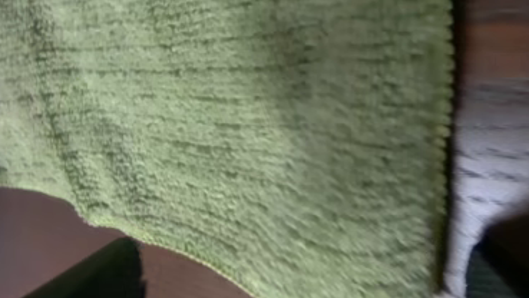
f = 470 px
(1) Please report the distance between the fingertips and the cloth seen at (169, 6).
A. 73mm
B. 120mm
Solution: A
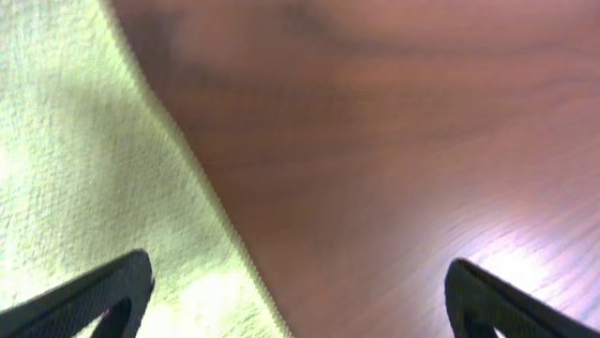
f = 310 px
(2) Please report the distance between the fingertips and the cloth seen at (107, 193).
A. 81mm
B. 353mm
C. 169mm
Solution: A
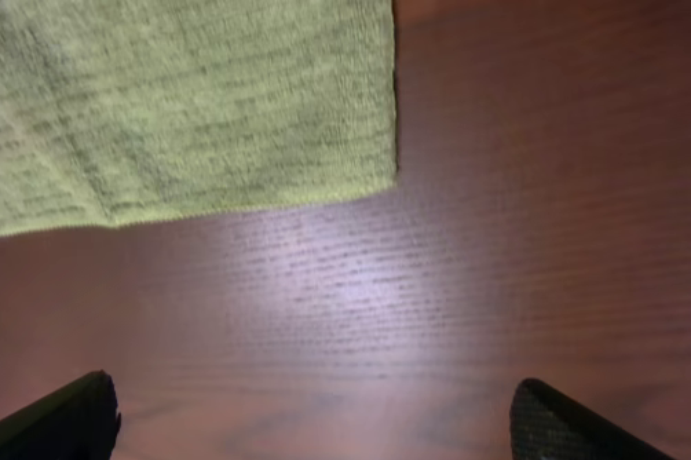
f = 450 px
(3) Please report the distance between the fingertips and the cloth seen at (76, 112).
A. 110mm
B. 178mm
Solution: B
